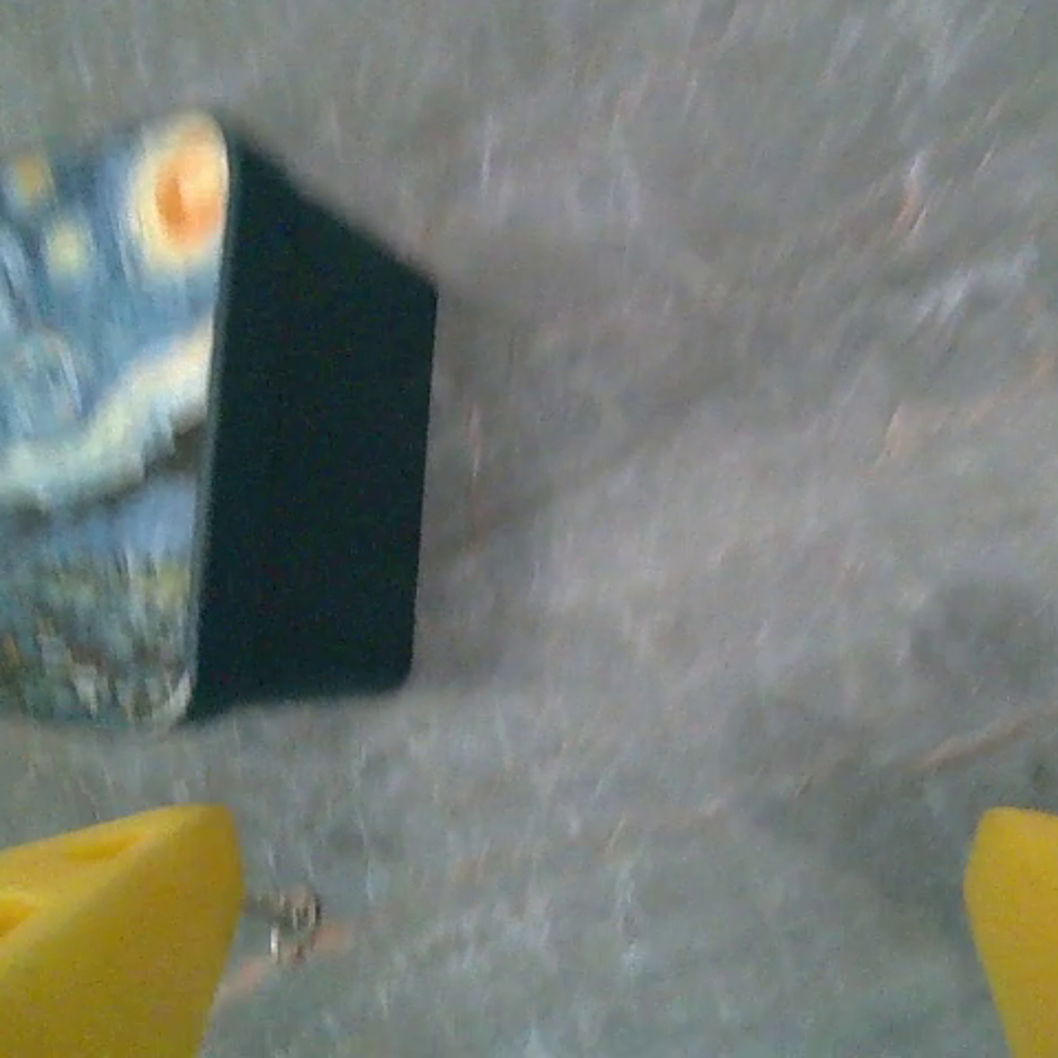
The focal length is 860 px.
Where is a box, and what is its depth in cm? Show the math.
Location: (159, 373)
Opposite edges: (162, 117), (162, 726)
Apparent size = 726 − 117 = 609 px
Actual size ≈ 12.8 cm
Depth = focal length × actual size / apparent size = 860 × 12.8 / 609 = 18.1 cm
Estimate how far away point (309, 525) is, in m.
0.193
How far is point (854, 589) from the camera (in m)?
0.189
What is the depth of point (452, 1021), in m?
0.213
